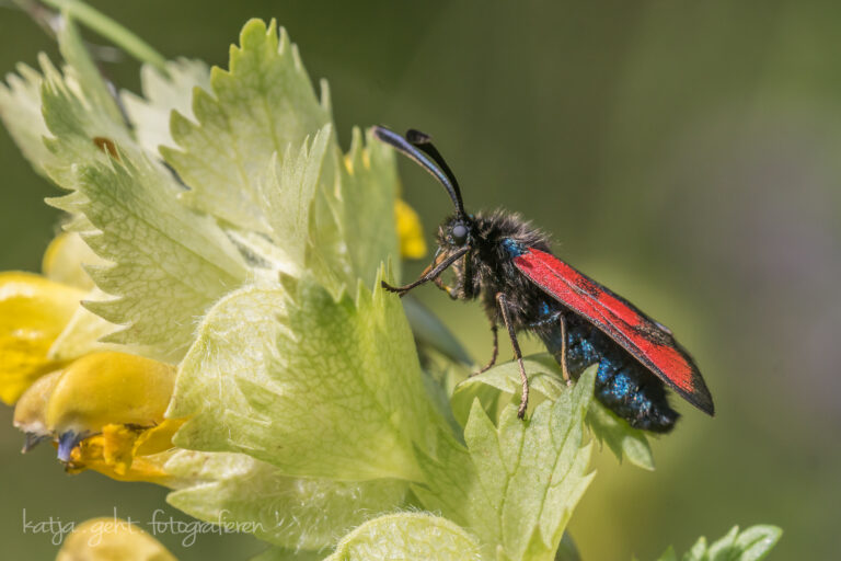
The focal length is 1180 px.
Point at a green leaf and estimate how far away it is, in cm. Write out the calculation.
Location: (134, 226)
Edge pixels: (44, 61), (191, 340)
Apparent size = sqrt((191 - 44)^2 + (340 - 61)^2) = 315 px
Physical size ≈ 1.7 cm
Depth = focal length * physical size / apparent size = 1180 * 1.7 / 315 = 6.4 cm
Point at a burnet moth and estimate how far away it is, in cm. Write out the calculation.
Location: (554, 305)
Edge pixels: (373, 130), (712, 413)
Apparent size = sqrt((712 - 373)^2 + (413 - 130)^2) = 442 px
Physical size ≈ 2.6 cm
Depth = focal length * physical size / apparent size = 1180 * 2.6 / 442 = 6.9 cm
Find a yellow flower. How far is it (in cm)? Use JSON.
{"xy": [104, 415], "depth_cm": 6.0}
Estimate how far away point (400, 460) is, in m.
0.061
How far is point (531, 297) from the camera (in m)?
0.073
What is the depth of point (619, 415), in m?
0.065
